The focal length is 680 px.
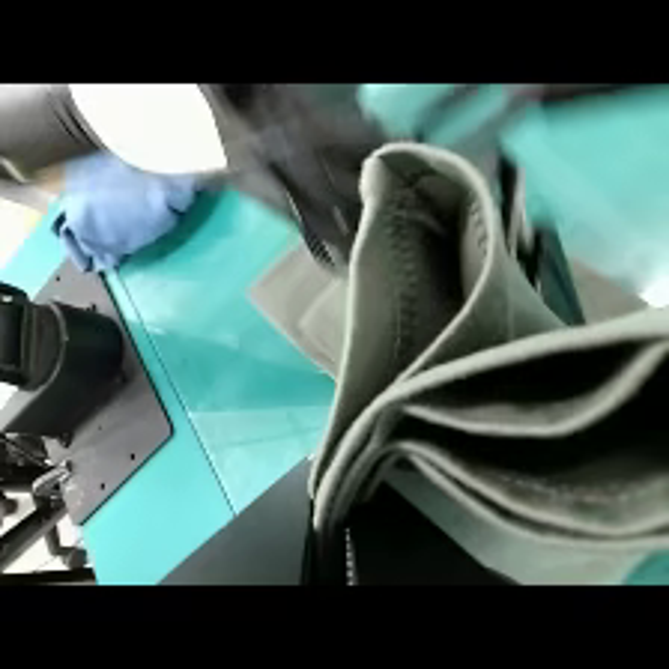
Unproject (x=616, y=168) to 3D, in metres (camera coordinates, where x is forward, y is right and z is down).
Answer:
(0.444, 0.211, -0.131)

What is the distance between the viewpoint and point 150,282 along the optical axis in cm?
70.5

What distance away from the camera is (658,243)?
42.1 cm

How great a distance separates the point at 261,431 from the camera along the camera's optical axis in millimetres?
582

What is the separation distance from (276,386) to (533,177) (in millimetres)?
256

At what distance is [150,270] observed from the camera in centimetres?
70.8

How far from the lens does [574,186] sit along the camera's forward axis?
1.502ft

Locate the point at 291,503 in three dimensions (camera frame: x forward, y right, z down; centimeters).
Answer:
(13.5, 0.0, 2.6)

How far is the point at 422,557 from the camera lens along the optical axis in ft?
0.37

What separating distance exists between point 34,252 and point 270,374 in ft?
1.39

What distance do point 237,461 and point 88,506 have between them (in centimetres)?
20.4

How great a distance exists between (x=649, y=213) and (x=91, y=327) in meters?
0.50

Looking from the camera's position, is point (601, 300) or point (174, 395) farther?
point (174, 395)

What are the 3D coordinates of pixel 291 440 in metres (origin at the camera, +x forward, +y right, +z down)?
(0.560, 0.001, 0.056)

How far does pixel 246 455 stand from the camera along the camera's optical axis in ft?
1.93

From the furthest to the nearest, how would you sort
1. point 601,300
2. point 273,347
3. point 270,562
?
point 273,347 > point 601,300 > point 270,562

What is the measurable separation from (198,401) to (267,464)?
4.14 inches

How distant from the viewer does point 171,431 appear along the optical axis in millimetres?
647

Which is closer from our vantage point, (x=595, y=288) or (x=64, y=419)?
(x=595, y=288)

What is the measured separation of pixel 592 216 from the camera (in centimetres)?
44.8

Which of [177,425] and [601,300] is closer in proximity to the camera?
[601,300]

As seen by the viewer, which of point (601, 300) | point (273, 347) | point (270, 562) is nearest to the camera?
point (270, 562)

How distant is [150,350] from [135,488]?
137 mm
